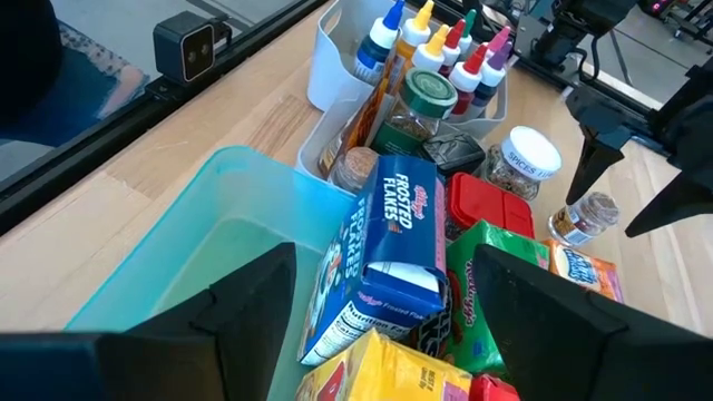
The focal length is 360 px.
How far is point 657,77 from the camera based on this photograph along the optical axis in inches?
135.26

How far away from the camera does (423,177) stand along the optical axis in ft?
0.568

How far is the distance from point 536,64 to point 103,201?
64.0 cm

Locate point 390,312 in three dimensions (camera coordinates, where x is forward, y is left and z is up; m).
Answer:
(0.148, -0.014, -0.047)

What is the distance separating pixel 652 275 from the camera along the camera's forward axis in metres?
0.404

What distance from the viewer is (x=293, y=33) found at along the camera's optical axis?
45.5 cm

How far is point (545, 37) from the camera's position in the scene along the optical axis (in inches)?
23.98

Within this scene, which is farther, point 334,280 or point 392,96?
point 392,96

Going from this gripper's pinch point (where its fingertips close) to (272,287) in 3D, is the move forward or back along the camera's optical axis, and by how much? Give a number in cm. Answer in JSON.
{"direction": "back", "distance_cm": 2.7}

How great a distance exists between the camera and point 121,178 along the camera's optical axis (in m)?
0.265

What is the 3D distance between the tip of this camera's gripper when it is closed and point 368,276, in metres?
0.034

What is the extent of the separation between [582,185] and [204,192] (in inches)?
13.23

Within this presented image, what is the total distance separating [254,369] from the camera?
0.074m

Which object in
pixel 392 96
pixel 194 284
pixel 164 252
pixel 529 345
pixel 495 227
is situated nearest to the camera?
pixel 529 345

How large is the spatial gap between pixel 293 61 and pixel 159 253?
29.2 centimetres

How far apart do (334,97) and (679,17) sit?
6.493 meters

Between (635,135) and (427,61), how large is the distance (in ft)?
0.625

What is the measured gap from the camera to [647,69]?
3485mm

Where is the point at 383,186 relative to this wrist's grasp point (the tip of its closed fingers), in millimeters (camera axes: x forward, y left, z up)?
(59, -3, 24)

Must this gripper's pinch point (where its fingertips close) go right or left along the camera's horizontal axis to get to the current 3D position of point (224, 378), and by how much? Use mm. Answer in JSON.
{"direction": "left", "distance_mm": 33}

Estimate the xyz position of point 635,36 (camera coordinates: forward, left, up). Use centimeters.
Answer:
(403.9, -315.4, 181.8)

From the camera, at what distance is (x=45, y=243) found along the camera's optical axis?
223 mm

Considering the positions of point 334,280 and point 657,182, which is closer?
point 334,280

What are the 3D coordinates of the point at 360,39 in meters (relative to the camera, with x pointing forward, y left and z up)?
(0.431, -0.006, 0.189)

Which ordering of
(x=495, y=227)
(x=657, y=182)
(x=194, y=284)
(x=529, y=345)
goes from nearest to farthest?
(x=529, y=345), (x=495, y=227), (x=194, y=284), (x=657, y=182)

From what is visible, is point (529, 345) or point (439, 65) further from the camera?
point (439, 65)
